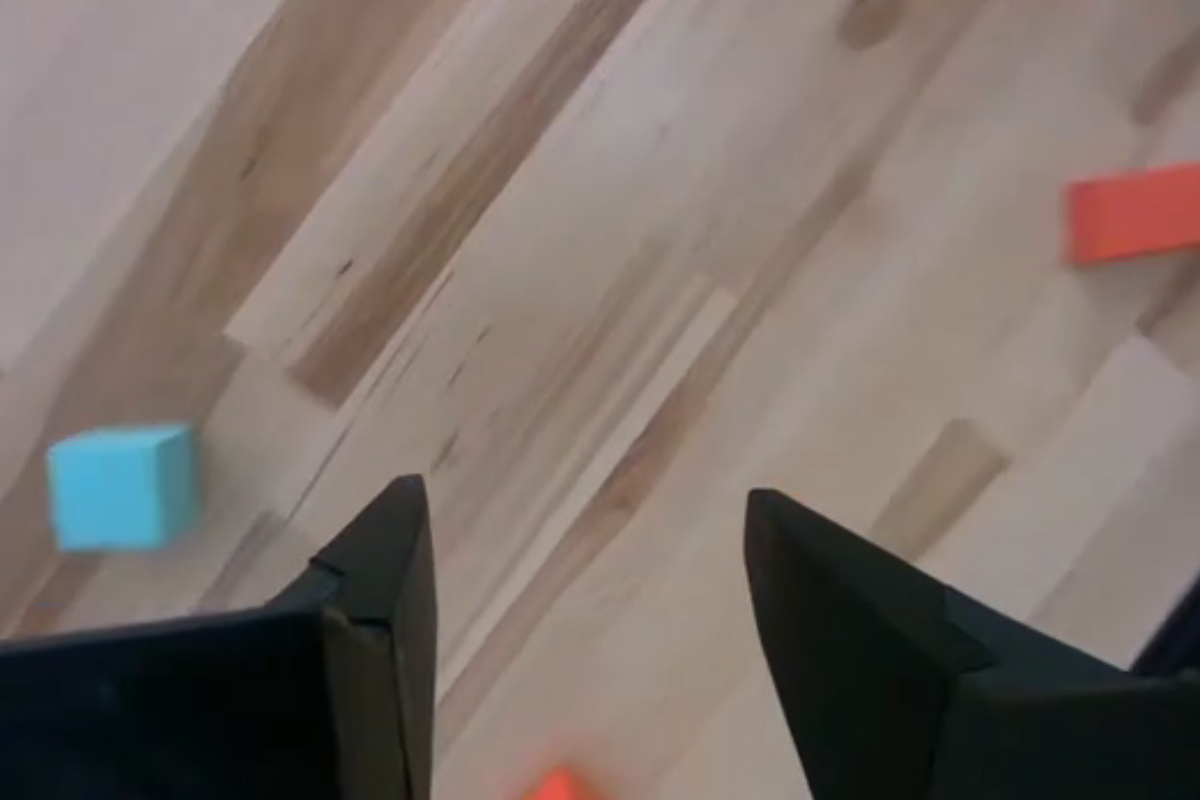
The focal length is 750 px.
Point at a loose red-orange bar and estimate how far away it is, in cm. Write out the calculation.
Location: (1159, 212)
Edge pixels: (1153, 166), (1167, 252)
Apparent size = sqrt((1167 - 1153)**2 + (252 - 166)**2) = 87 px
True size ~ 3.0 cm
Distance from the camera = focal length * true size / apparent size = 750 * 3.0 / 87 = 25.9 cm
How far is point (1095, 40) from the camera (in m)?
0.259
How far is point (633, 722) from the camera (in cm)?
26.4
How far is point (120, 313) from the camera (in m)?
0.224
